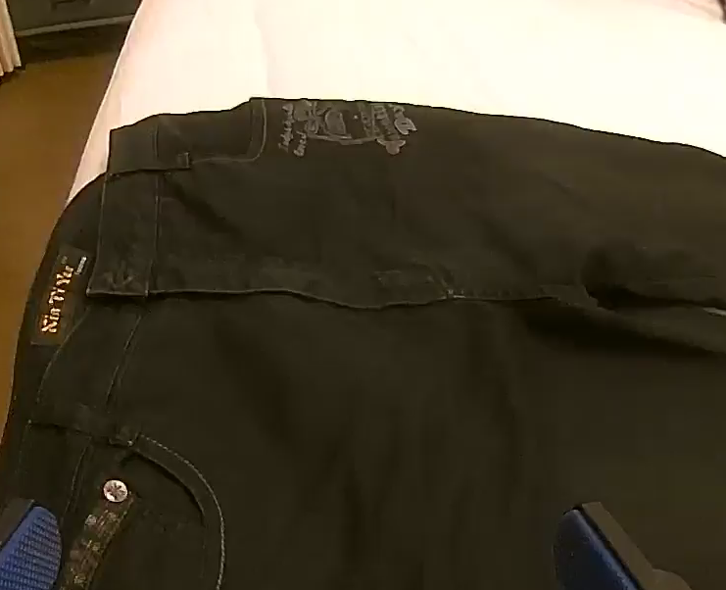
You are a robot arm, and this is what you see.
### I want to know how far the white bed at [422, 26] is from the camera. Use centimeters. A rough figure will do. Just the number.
69

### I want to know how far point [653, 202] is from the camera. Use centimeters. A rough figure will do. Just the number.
42

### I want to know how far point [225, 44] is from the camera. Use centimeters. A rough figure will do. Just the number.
61

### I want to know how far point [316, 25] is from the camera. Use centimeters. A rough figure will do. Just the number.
66

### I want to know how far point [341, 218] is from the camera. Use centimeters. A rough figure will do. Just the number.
36

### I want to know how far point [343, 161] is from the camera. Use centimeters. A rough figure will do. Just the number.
40

